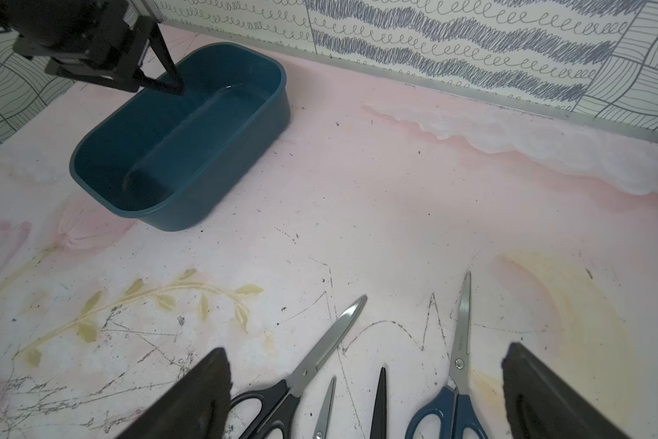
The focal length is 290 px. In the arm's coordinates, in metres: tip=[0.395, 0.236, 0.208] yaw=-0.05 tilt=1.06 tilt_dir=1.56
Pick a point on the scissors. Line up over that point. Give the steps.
Scissors: pixel (451, 406)
Spot straight below the gripper: (375, 389)
Error right in the picture: about 0.063 m
Error up in the picture: about -0.011 m
Picture right, in the arm's axes = (cos(yaw), sin(yaw)) = (cos(-0.05), sin(-0.05)) = (0.999, -0.050)
Picture up, in the arm's axes = (-sin(yaw), cos(yaw)) = (0.050, 0.999)
Move = error right * picture right + error up * picture up = 0.063 * (0.999, -0.050) + (-0.011) * (0.050, 0.999) = (0.062, -0.014) m
Target = tip + move = (0.395, 0.236) + (0.062, -0.014) = (0.457, 0.222) m
Distance to move = sqrt(0.062^2 + (-0.014)^2) = 0.064 m
Lined up before moving (within 0.02 m)? 0.064 >= 0.02, so no
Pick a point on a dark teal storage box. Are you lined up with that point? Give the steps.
Dark teal storage box: pixel (159, 162)
Spot straight below the gripper: (375, 389)
Error right in the picture: about -0.300 m
Error up in the picture: about 0.247 m
Picture right, in the arm's axes = (cos(yaw), sin(yaw)) = (cos(-0.05), sin(-0.05)) = (0.999, -0.050)
Picture up, in the arm's axes = (-sin(yaw), cos(yaw)) = (0.050, 0.999)
Move = error right * picture right + error up * picture up = -0.300 * (0.999, -0.050) + 0.247 * (0.050, 0.999) = (-0.287, 0.262) m
Target = tip + move = (0.395, 0.236) + (-0.287, 0.262) = (0.108, 0.498) m
Distance to move = sqrt((-0.287)^2 + 0.262^2) = 0.389 m
Lined up (within 0.02 m)? 0.389 >= 0.02, so no
